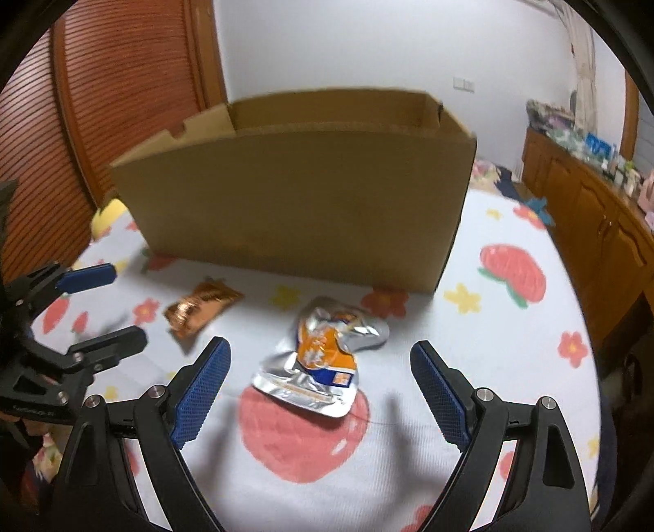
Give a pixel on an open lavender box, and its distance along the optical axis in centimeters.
I don't see an open lavender box.

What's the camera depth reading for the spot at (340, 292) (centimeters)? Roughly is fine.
19 centimetres

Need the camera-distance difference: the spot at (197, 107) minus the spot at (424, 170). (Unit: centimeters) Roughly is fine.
82 centimetres

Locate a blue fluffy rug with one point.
I'd need a view that shows the blue fluffy rug, and this one doesn't.

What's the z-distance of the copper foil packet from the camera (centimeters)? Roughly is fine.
17 centimetres

